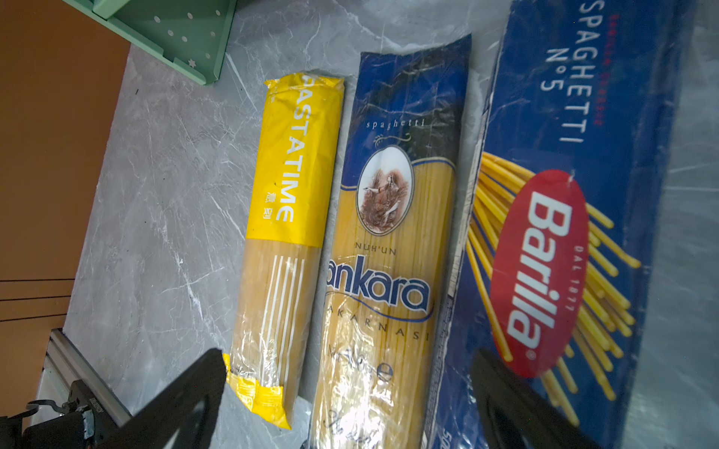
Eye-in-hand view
Q1. What's the left-right, up-down, front-back correction to get the jaws on the glossy yellow spaghetti bag @ (303, 105) (centimeters)?
A1. left: 3.8 cm, up: 7.0 cm, forward: 17.6 cm

Q2. Please report the left/right offset of the Barilla pack from the gripper. Use centimeters.
A2. right: 8.2 cm

Q3. Tell me whether the Barilla pack is above or below the gripper axis in the wrist view, and how far. Use centimeters.
A3. up: 1.1 cm

